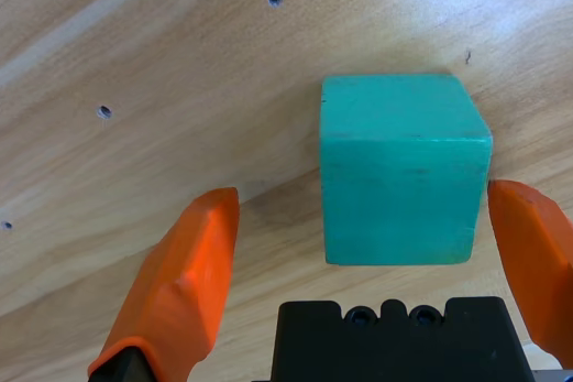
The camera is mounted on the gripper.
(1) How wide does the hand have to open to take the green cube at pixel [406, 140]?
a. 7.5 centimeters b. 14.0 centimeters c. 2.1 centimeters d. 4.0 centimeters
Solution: d
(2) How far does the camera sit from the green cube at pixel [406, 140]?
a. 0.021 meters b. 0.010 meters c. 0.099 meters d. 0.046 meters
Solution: c
